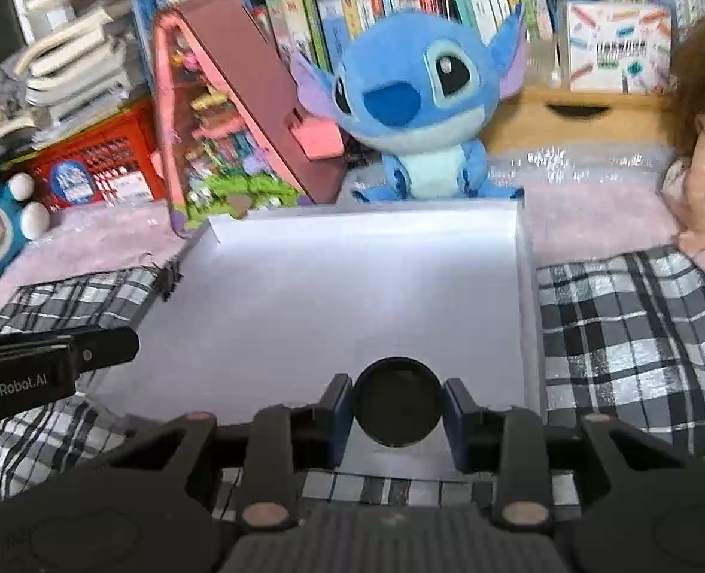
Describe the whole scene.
A black gripper holds a round black object above an otherwise empty white tray on a black-and-white checked cloth. Behind the tray sit a blue plush toy with big ears and a pink-framed item with colourful decorations. Books, a red basket and a light wooden drawer fill the background.
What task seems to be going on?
Gripping a round black object
Between the black disc near (398, 401) and the spot at (44, 157), which is nearer the lens?
I'd say the black disc near (398, 401).
Which has the lower depth value, the spot at (560, 108) or the spot at (265, 505)?
The spot at (265, 505) is the nearer one.
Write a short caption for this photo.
A black gripper holds a round black object over a white tray as a blue plush toy sits behind it.
